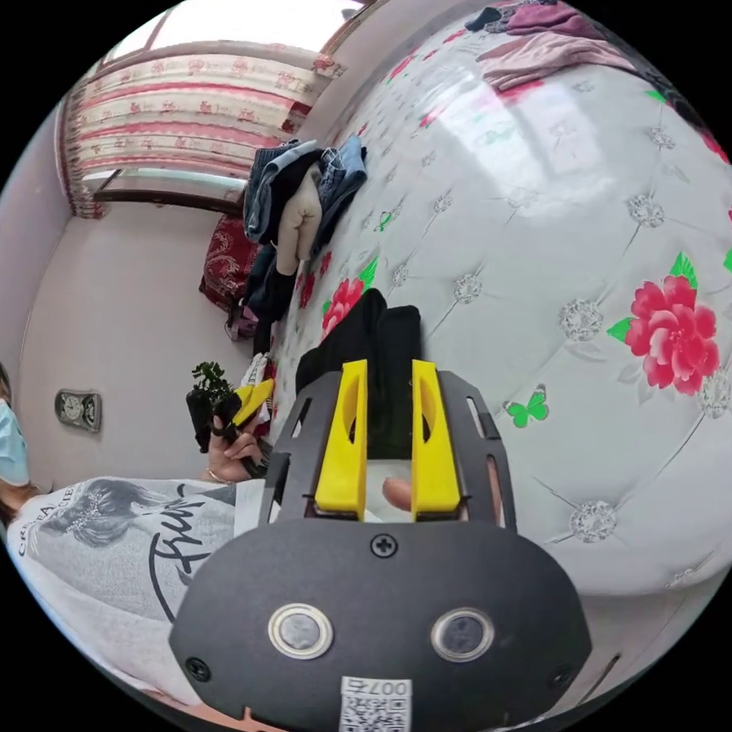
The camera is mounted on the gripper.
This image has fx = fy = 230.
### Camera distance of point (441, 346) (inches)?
Approx. 8.9 in.

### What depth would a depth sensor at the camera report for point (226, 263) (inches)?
Approx. 49.7 in.

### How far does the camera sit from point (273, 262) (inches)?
Approx. 32.4 in.

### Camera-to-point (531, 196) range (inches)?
Approx. 5.7 in.

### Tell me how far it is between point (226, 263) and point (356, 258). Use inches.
Approx. 51.2 in.

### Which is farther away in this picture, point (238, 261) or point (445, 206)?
Point (238, 261).

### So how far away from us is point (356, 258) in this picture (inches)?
Approx. 17.2 in.

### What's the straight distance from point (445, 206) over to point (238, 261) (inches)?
Approx. 58.5 in.

